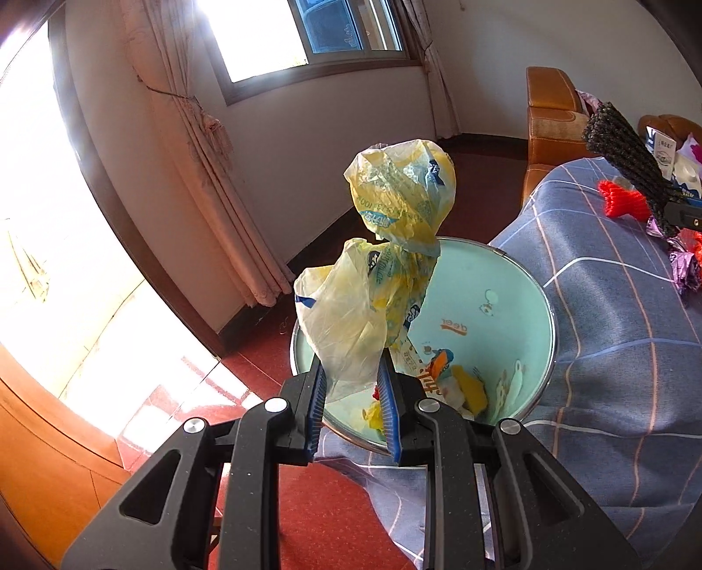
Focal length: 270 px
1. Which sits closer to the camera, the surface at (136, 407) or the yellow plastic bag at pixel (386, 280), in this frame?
The yellow plastic bag at pixel (386, 280) sits closer.
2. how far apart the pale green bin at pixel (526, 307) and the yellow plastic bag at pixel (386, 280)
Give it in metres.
I get 0.180m.
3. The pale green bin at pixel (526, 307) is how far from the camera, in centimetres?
It's about 20.7cm away.
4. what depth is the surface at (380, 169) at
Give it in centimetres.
Maybe 11.0cm.
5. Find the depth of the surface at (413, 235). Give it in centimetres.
It's roughly 10.2cm from the lens.
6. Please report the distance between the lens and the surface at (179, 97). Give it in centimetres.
It's 51.7cm away.
